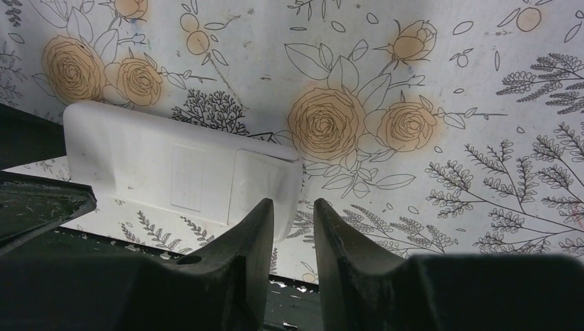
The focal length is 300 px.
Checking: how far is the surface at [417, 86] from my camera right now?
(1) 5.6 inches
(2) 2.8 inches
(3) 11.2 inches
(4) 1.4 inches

(1)

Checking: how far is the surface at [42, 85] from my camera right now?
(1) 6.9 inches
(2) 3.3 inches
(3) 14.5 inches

(1)

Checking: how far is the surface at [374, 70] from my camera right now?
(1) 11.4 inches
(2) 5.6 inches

(2)

